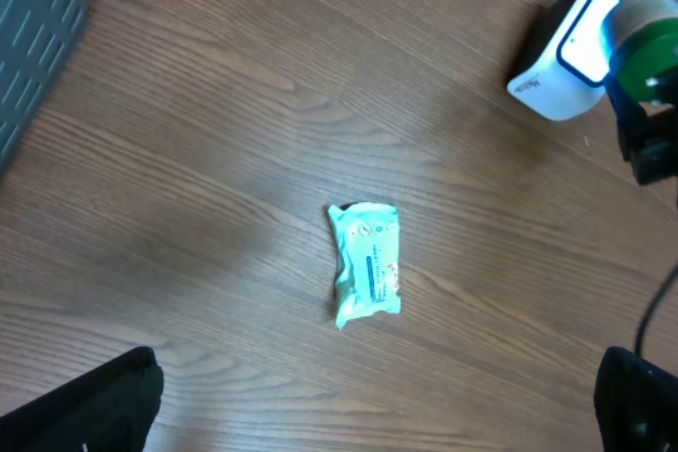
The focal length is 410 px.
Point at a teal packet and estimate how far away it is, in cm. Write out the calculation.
Location: (365, 225)
Opposite edges: (362, 202), (371, 314)
Span in the image = √((371 - 362)² + (314 - 202)²) = 112 px
Physical span ≈ 11.7 cm
Distance = focal length × physical span / span in the image = 410 × 11.7 / 112 = 42.8 cm
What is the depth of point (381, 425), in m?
0.464
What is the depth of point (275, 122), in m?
0.412
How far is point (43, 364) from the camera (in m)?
0.369
